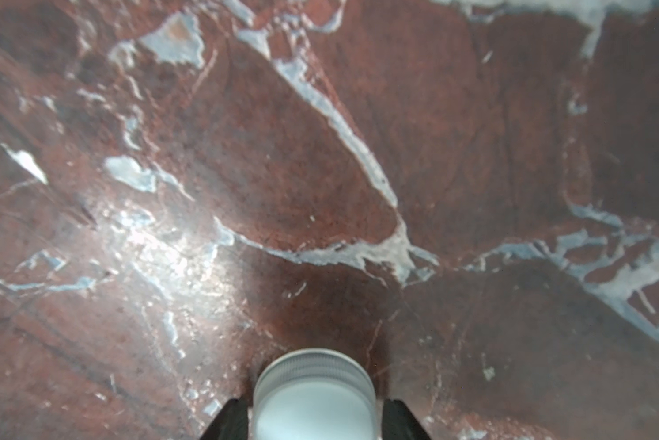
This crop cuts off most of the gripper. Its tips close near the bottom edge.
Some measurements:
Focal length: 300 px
How far away from the fingertips is the small round white plastic cap? No need to be exact. Say it as you would aloud.
One centimetre.

